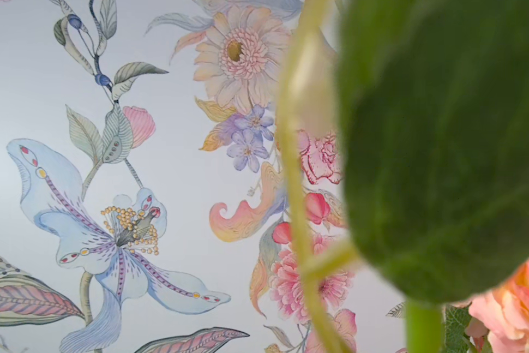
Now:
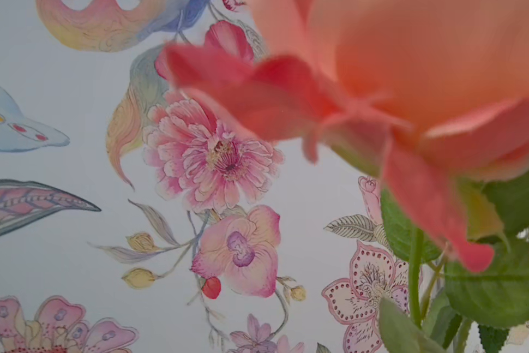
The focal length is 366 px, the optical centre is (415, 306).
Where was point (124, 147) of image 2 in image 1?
[259, 293]
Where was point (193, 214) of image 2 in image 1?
[300, 325]
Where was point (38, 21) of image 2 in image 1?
[211, 232]
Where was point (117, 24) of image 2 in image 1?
[250, 219]
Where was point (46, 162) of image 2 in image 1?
[220, 314]
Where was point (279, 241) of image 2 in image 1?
[356, 331]
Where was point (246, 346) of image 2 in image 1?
out of view
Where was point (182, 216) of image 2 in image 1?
[294, 328]
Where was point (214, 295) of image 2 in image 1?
out of view
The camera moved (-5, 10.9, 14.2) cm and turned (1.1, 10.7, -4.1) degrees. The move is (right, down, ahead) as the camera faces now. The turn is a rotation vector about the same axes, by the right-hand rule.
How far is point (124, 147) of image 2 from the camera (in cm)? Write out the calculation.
In image 1: (259, 293)
Lens distortion: small, but non-square pixels can throw off triangulation
Depth by eye ≈ 33.5 cm
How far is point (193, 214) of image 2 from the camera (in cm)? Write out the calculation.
In image 1: (300, 325)
Lens distortion: small, but non-square pixels can throw off triangulation
Depth by eye ≈ 37.0 cm
